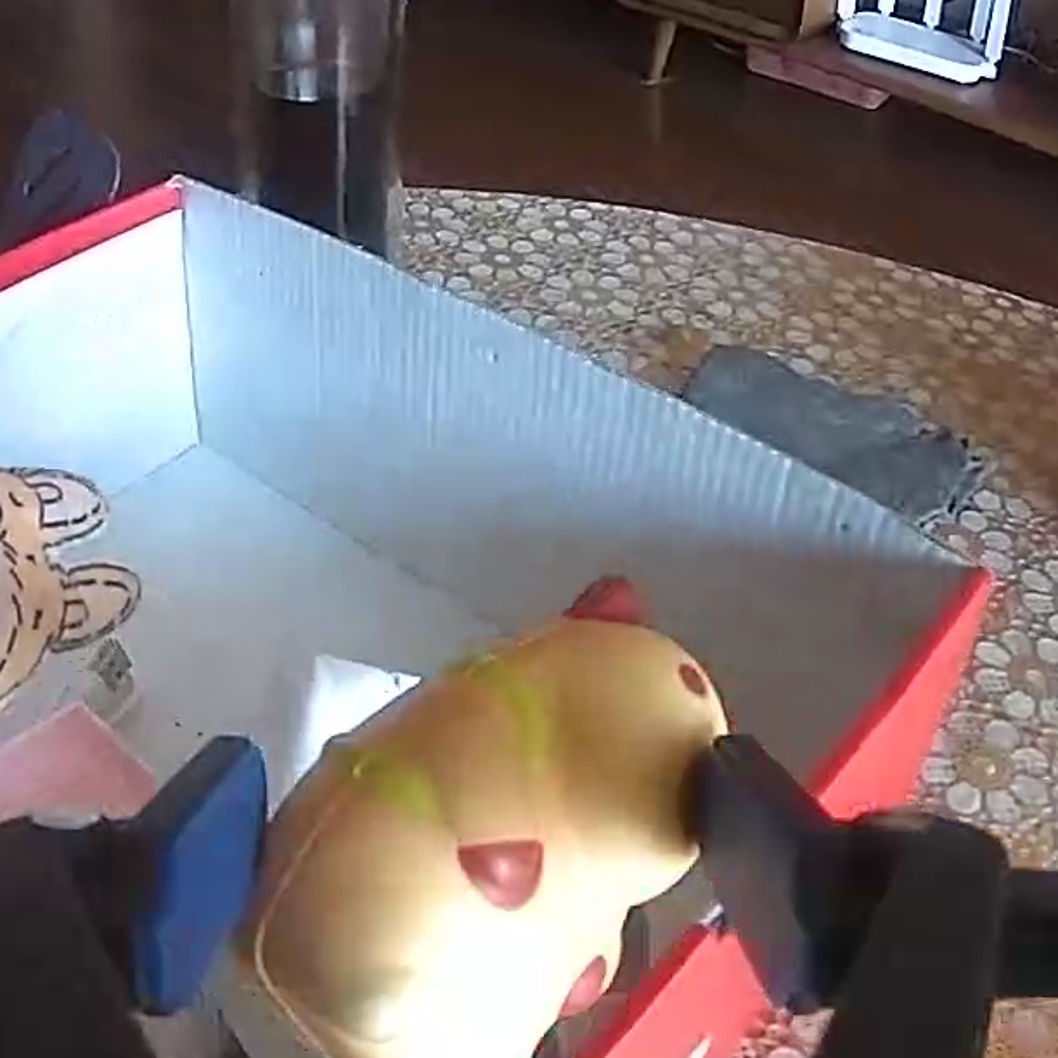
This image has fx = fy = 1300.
### Can you work out the 3D position of the plump yellow toy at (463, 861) relative to the camera? Please use x right, y down, z forward and give the numbers in centimetres.
(-0.3, 4.1, 12.9)

